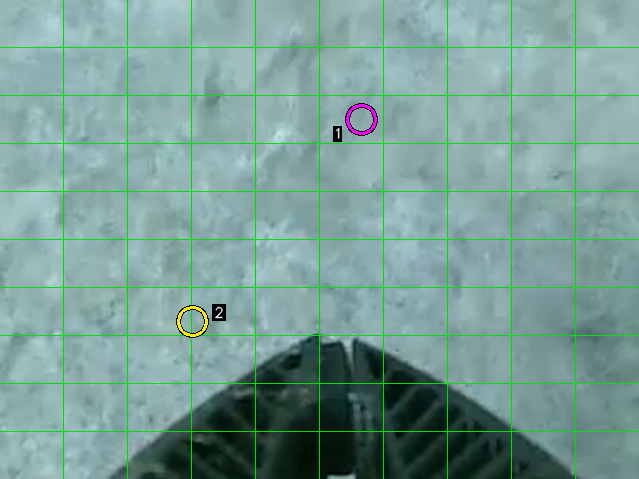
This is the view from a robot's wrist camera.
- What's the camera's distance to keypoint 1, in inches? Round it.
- 9 inches
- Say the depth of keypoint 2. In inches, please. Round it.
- 9 inches
